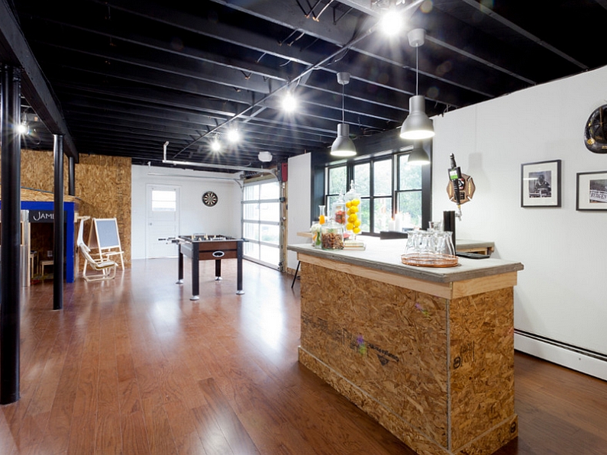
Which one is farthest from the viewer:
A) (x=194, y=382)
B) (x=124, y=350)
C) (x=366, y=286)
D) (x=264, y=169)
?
(x=264, y=169)

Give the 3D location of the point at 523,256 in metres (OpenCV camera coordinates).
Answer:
(2.16, 0.28, 3.32)

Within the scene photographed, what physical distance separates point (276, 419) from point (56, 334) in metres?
2.89

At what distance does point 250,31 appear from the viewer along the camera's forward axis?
2.75 m

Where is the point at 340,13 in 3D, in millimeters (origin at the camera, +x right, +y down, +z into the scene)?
(278, -1608, 2598)

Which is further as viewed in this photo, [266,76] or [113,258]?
[113,258]

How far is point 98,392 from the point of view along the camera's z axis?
2.57 m

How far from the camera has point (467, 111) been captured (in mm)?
3815

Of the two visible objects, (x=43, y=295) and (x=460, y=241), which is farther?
(x=43, y=295)

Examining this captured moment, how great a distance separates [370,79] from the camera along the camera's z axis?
3.36 metres

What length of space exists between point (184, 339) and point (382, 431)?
2316 mm

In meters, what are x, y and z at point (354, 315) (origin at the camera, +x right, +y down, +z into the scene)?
(0.35, 0.60, 2.36)

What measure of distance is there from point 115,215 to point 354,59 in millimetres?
7446

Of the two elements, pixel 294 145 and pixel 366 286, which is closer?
pixel 366 286

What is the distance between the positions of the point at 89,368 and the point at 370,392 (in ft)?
7.64

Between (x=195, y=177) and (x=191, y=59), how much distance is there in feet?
24.6

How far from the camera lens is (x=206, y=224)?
35.8 ft

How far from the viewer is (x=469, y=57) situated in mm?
3051

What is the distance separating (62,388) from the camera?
2.62 metres

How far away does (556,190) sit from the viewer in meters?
2.99

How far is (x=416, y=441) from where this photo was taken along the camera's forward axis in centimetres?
187

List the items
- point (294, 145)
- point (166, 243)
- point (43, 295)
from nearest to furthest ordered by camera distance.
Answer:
1. point (43, 295)
2. point (294, 145)
3. point (166, 243)

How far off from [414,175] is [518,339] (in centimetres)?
252
